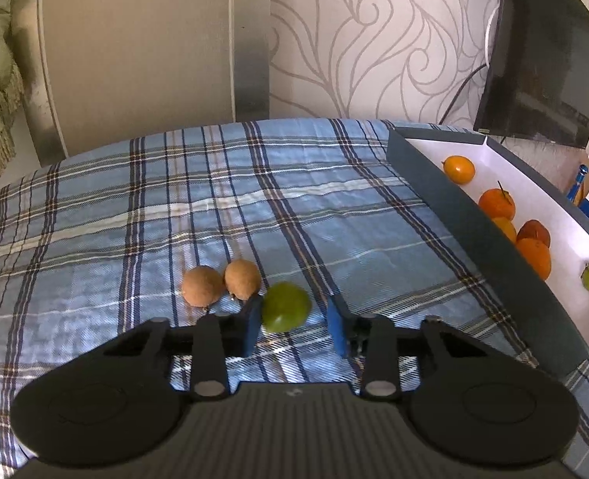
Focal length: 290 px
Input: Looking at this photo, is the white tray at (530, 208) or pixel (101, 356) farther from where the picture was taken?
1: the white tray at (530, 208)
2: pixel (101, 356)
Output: 1
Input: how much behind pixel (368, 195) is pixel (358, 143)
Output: 3 inches.
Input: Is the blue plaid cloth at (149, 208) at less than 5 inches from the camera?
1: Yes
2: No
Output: 2
